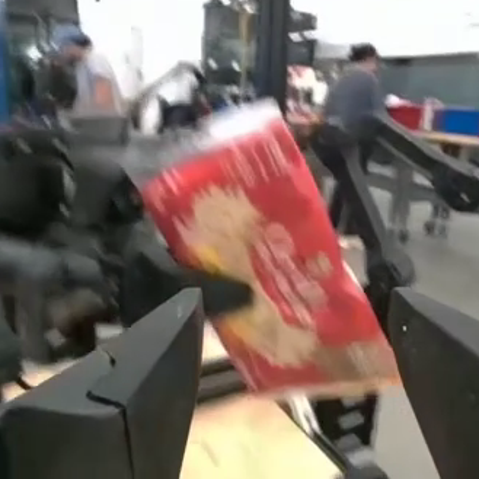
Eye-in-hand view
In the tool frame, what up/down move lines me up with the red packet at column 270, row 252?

50 millimeters down

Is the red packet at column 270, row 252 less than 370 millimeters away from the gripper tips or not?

Yep

